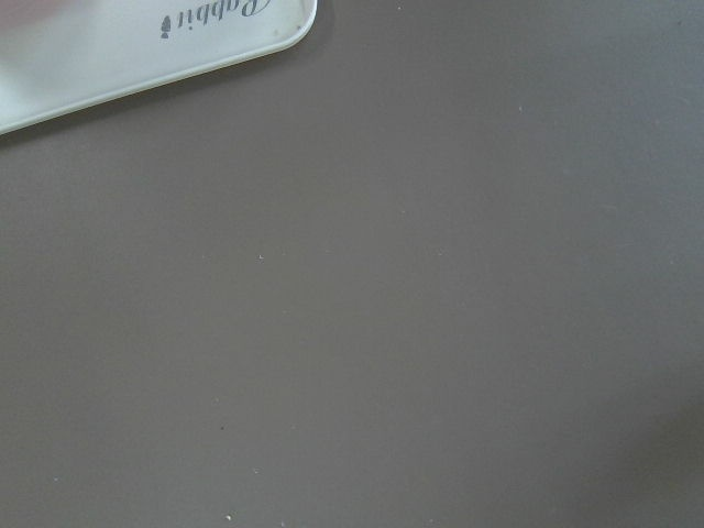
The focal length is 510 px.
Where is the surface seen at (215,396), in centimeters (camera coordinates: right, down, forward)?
(-9.5, 9.0, 35.5)

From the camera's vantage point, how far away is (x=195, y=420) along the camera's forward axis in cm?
35.5

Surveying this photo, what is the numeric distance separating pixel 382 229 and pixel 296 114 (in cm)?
10.2

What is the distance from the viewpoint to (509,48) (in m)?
0.359

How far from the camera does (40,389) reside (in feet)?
1.184

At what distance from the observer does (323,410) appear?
1.153 feet

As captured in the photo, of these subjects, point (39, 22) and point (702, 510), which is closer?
point (702, 510)

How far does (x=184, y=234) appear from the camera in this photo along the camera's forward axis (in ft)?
1.189

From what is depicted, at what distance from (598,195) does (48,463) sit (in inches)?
16.76

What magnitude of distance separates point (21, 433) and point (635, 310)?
435mm

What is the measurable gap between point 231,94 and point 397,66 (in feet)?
0.393

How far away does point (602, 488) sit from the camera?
340 mm

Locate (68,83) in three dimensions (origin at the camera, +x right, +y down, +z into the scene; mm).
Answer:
(-201, -131, 362)

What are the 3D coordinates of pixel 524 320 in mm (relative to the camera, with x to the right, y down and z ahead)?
(117, 37, 349)

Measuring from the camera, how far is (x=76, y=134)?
1.212 feet

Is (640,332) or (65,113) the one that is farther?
(65,113)

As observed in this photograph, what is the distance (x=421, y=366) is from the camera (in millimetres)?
350

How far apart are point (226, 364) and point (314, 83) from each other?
0.208m

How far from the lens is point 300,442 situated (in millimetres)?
351

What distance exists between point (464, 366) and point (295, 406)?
119 millimetres
